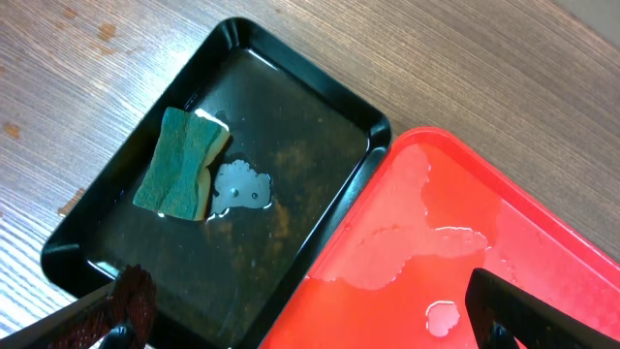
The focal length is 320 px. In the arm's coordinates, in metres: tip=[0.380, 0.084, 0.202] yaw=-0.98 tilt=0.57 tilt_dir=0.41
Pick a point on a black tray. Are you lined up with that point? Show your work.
Black tray: at (227, 263)
Going straight down, the gripper lands at: (284, 233)
Offset right in the picture ≈ -0.054 m
Offset up in the picture ≈ -0.028 m
Picture right, in the arm's axes = (cos(yaw), sin(yaw)) = (cos(-0.98), sin(-0.98)) = (0.557, -0.830)
Picture up, in the arm's axes = (-sin(yaw), cos(yaw)) = (0.830, 0.557)
Move = offset right × picture right + offset up × picture up = -0.054 × (0.557, -0.830) + (-0.028) × (0.830, 0.557) = (-0.053, 0.029) m
Target = tip + move = (0.380, 0.084) + (-0.053, 0.029) = (0.327, 0.113) m
Length of the move = √((-0.053)² + 0.029²) = 0.060 m
Lined up (within 0.02 m)? 0.060 ≥ 0.02, so no
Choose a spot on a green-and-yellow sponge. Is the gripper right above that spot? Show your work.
Green-and-yellow sponge: at (172, 190)
Going straight down, the gripper lands at: (284, 233)
Offset right in the picture ≈ -0.098 m
Offset up in the picture ≈ 0.038 m
Picture right, in the arm's axes = (cos(yaw), sin(yaw)) = (cos(-0.98), sin(-0.98)) = (0.557, -0.830)
Picture up, in the arm's axes = (-sin(yaw), cos(yaw)) = (0.830, 0.557)
Move = offset right × picture right + offset up × picture up = -0.098 × (0.557, -0.830) + 0.038 × (0.830, 0.557) = (-0.023, 0.103) m
Target = tip + move = (0.380, 0.084) + (-0.023, 0.103) = (0.357, 0.187) m
Length of the move = √((-0.023)² + 0.103²) = 0.106 m
Lined up (within 0.02 m)? 0.106 ≥ 0.02, so no
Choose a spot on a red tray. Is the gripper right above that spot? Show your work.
Red tray: at (442, 219)
Going straight down, the gripper lands at: (284, 233)
Offset right in the picture ≈ 0.163 m
Offset up in the picture ≈ 0.013 m
Picture right, in the arm's axes = (cos(yaw), sin(yaw)) = (cos(-0.98), sin(-0.98)) = (0.557, -0.830)
Picture up, in the arm's axes = (-sin(yaw), cos(yaw)) = (0.830, 0.557)
Move = offset right × picture right + offset up × picture up = 0.163 × (0.557, -0.830) + 0.013 × (0.830, 0.557) = (0.102, -0.128) m
Target = tip + move = (0.380, 0.084) + (0.102, -0.128) = (0.482, -0.044) m
Length of the move = √(0.102² + (-0.128)²) = 0.164 m
Lined up (within 0.02 m)? 0.164 ≥ 0.02, so no
